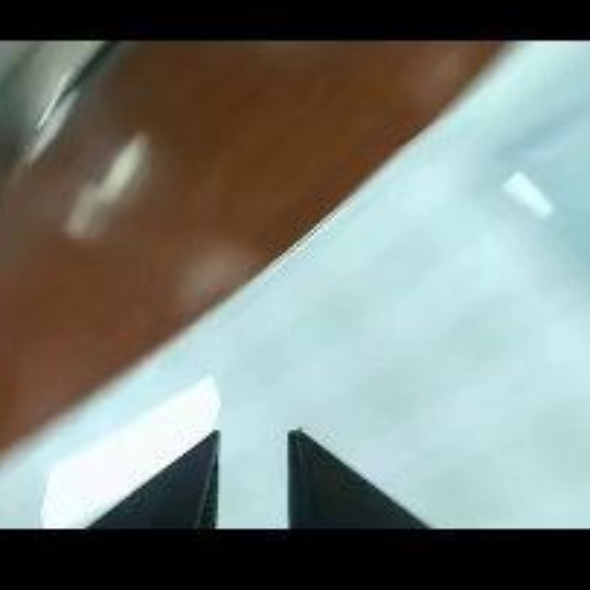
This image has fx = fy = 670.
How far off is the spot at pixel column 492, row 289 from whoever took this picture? Approximately 0.461 m.
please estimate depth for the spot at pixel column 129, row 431 It's roughly 0.581 m from the lens.
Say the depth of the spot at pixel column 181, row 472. The camera is 0.157 m from the spot at pixel column 181, row 472.
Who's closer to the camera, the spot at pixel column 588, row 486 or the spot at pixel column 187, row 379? The spot at pixel column 588, row 486.
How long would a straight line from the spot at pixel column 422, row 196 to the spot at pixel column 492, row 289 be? About 0.102 m, straight-line.
